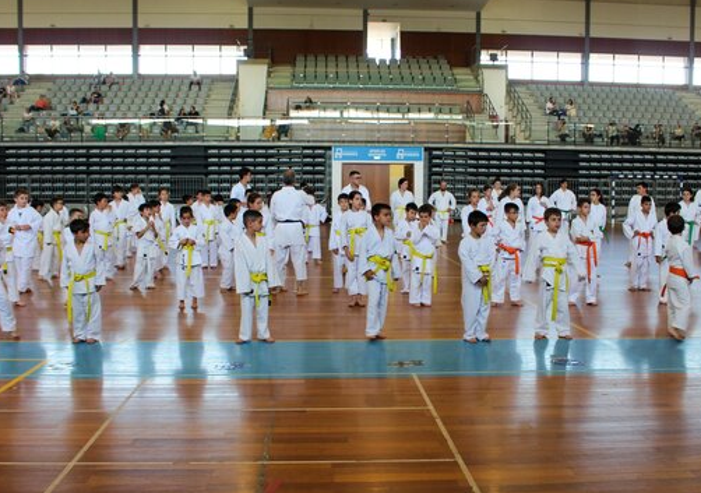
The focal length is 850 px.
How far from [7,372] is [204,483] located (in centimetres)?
392

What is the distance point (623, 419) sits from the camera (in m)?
6.61

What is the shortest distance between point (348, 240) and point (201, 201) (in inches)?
133

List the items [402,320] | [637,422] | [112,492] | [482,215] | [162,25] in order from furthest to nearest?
[162,25] → [402,320] → [482,215] → [637,422] → [112,492]

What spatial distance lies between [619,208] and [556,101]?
5475mm

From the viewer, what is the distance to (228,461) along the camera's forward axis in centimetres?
569

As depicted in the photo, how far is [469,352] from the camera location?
9.12 metres

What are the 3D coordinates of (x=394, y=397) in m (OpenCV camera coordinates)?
(0.38, 1.31, 7.34)

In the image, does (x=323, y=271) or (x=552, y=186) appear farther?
(x=552, y=186)

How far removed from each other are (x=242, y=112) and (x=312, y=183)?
134 inches

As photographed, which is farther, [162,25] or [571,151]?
[162,25]

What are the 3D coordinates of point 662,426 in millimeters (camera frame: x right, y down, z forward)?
(2395, 1382, 6406)

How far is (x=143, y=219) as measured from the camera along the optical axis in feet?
45.7

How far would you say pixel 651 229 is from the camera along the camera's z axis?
540 inches

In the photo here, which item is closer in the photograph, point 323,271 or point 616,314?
point 616,314

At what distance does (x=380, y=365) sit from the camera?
8.57 meters

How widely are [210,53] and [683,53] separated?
63.3 ft

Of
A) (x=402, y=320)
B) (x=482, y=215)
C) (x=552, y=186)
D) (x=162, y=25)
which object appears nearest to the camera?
(x=482, y=215)

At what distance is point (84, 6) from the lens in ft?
112

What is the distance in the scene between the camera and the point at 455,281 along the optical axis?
586 inches

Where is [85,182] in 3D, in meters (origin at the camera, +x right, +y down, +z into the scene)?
(-8.18, -1.98, 26.83)

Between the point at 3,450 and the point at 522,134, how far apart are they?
908 inches

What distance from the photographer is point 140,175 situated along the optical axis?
26.6 m
